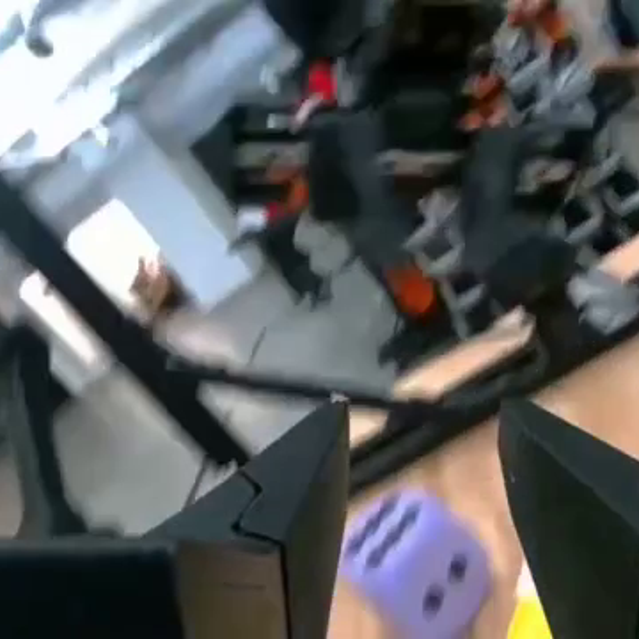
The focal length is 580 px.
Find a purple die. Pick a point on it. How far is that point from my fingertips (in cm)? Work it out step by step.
Where the fingertips would meet: at (422, 421), depth: about 10.9 cm
Purple die: at (414, 558), depth: about 38.4 cm
Forward = object depth - fingertip depth = 38.4 - 10.9 = 27.5 cm
Right of the fingertips: about 2.1 cm
Down from the fingertips: about 13.8 cm
Total distance = sqrt(forward^2 + right^2 + down^2) = sqrt(27.5^2 + 2.1^2 + 13.8^2) = 30.8 cm
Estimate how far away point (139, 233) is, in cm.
490.4
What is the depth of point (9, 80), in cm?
392.7
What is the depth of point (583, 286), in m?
0.60
